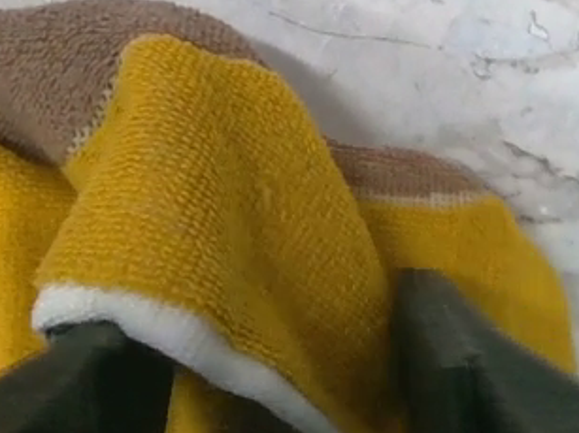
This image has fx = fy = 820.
From the lens, the spot at <232, 313> is about 12.2 cm away.
From the camera's viewpoint, the farther of the spot at <42, 249> and the spot at <161, 426> is the spot at <42, 249>.
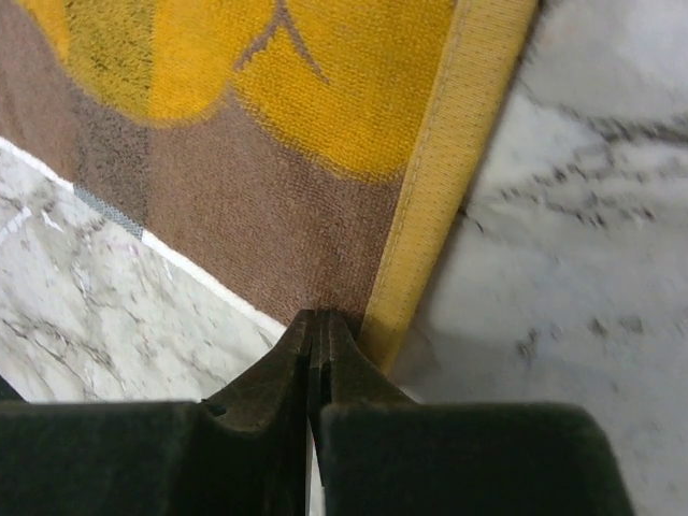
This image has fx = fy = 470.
From the lens, the spot at <67, 106> is about 19.5 cm away.
From the camera's viewpoint, the farther of the spot at <403, 344> and the spot at <506, 61> is the spot at <403, 344>.
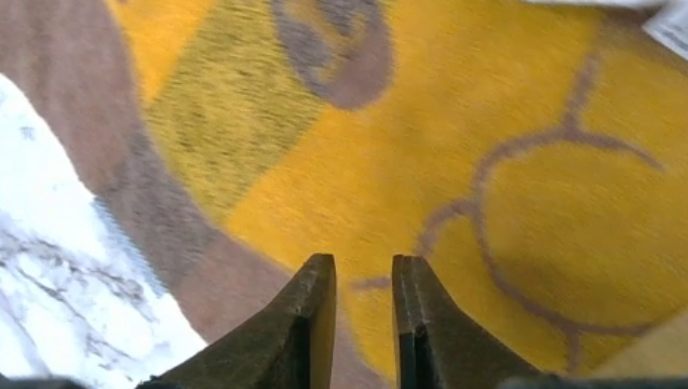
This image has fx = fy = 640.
From the lens, the spot at <588, 305> is about 15.5 cm away.
From the camera's viewpoint, the farther of the spot at <301, 90> and the spot at <503, 5> is the spot at <301, 90>.
